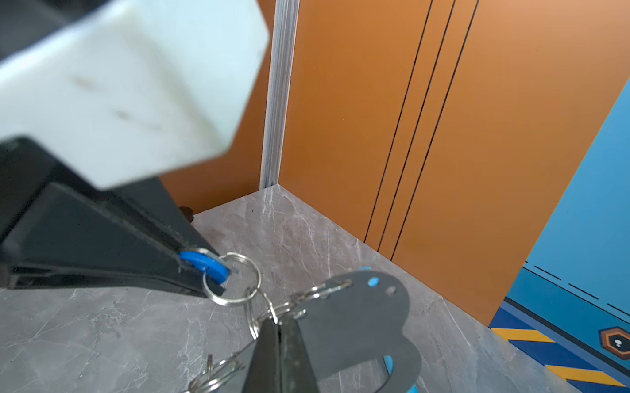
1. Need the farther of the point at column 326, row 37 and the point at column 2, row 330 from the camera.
The point at column 326, row 37
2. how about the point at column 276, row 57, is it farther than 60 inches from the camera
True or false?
False
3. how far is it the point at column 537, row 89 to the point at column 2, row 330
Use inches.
Approx. 34.9 inches
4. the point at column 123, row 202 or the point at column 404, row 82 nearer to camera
The point at column 123, row 202
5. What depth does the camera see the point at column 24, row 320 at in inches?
Approx. 17.5 inches
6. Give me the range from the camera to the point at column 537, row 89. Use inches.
Approx. 19.0 inches
